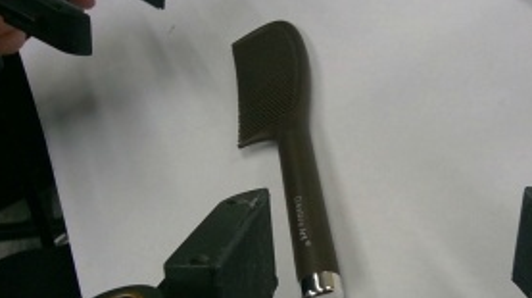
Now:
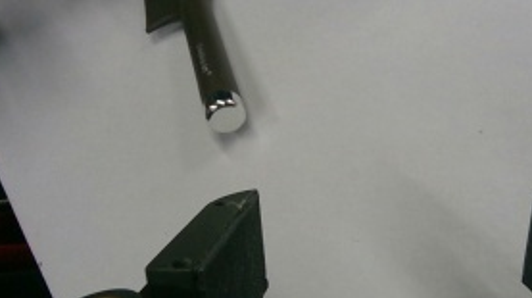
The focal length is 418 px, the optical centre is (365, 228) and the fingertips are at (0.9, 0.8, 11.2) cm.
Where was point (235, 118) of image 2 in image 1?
out of view
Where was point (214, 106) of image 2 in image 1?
[312, 292]
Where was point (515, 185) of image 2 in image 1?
out of view
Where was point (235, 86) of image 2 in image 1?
[334, 264]
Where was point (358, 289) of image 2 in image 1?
out of view
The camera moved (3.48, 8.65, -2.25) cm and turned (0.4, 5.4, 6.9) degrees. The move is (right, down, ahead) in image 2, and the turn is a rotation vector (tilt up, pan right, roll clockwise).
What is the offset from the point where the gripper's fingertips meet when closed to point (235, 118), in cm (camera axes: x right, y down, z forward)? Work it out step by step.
Same point in image 1: out of view, so can't triangulate
Depth: about 19.6 cm
Right of the camera = (x - centre x) * depth / focal length = (235 - 365) * 19.6 / 418 = -6.1 cm
Down from the camera = (y - centre y) * depth / focal length = (118 - 228) * 19.6 / 418 = -5.2 cm
Offset = (right, down, depth) - fingertips = (-6.1, -5.2, 19.6) - (0.9, 0.8, 11.2) = (-7.0, -6.0, 8.4) cm
Would the fingertips close on that exact spot? no
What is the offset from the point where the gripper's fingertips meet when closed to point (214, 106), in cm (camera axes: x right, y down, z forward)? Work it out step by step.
Same point in image 1: (312, 292)
Lens distortion: small
Without the rotation = (312, 292) rotated by (-0.4, -5.4, -6.9) degrees = (280, 304)
Parallax in y = 304 - 106 = 198 px
Pixels from centre = 304 - 228 = 76 px
Depth = (focal length * move down - pixels from centre * move ahead) / parallax = (418 * 8.65 - 76 * (-2.25)) / 198 = (3615.7 - (-171)) / 198 = 3786.7 / 198 = 19.1 cm
Right of the camera = (x - centre x) * depth / focal length = (214 - 365) * 19.1 / 418 = -6.9 cm
Down from the camera = (y - centre y) * depth / focal length = (106 - 228) * 19.1 / 418 = -5.6 cm
Offset = (right, down, depth) - fingertips = (-6.9, -5.6, 19.1) - (0.9, 0.8, 11.2) = (-7.8, -6.4, 7.9) cm
Would the fingertips close on that exact spot? no
